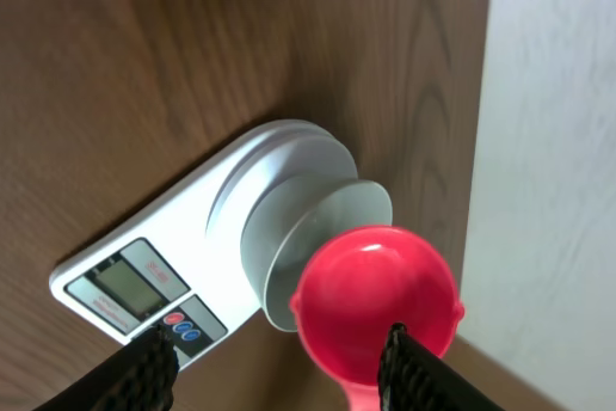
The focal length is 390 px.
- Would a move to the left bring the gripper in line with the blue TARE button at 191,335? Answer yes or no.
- Yes.
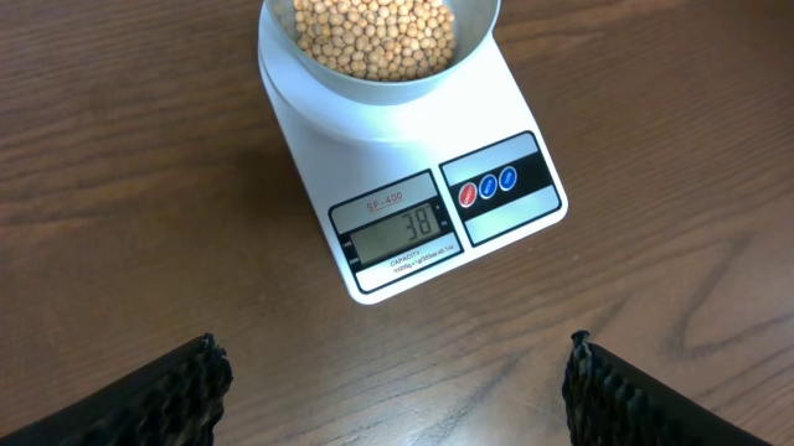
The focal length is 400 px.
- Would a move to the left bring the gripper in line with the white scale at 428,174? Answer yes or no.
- No.
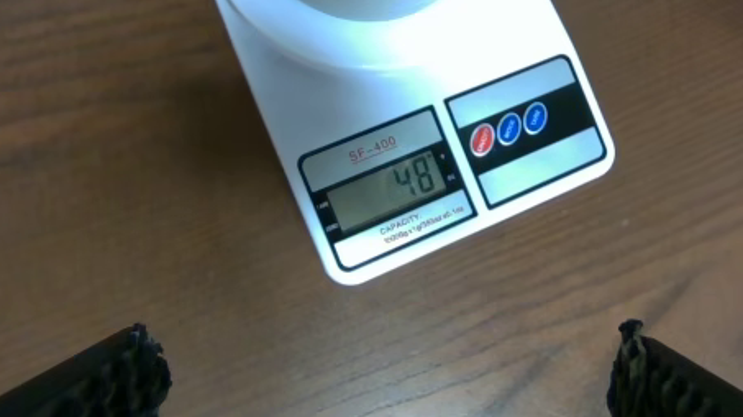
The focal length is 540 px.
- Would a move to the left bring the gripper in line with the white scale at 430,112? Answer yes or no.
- No.
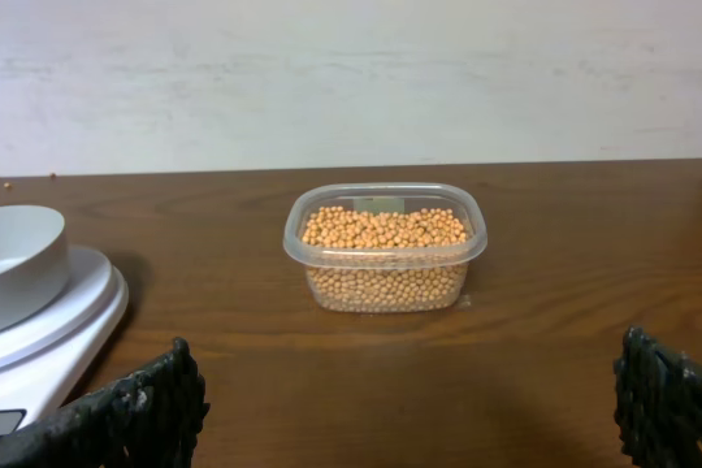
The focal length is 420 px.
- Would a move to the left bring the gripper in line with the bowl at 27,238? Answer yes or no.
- Yes.
